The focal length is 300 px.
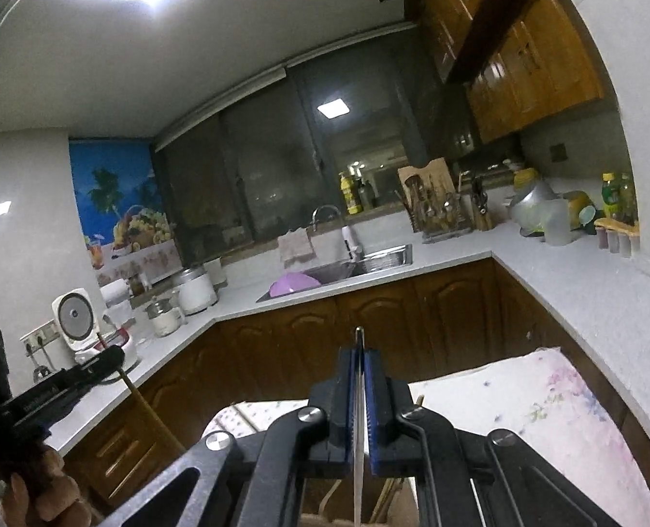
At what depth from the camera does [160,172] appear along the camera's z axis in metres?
2.189

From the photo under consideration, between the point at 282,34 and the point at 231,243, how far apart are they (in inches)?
60.70

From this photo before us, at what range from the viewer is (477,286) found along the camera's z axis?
1.136 meters

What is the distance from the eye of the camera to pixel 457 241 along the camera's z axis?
4.589 ft

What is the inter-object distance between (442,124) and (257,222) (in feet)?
4.715

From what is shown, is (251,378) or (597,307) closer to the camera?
(597,307)

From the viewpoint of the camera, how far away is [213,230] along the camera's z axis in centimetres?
224.0

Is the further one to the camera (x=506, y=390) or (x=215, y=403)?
(x=215, y=403)

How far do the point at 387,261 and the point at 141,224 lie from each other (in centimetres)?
181.6

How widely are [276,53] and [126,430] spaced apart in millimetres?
2226

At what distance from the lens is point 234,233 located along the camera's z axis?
7.210ft

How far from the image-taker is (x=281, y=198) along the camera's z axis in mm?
2039

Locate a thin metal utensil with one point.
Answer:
[358, 435]

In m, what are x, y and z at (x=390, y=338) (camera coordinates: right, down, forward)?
(0.295, 0.341, 1.299)

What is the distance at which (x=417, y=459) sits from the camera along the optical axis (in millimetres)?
61

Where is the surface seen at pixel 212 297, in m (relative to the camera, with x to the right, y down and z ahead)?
(-0.735, 0.210, 1.843)

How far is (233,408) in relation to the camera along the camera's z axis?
26.57 inches

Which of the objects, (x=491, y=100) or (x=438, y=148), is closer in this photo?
(x=491, y=100)
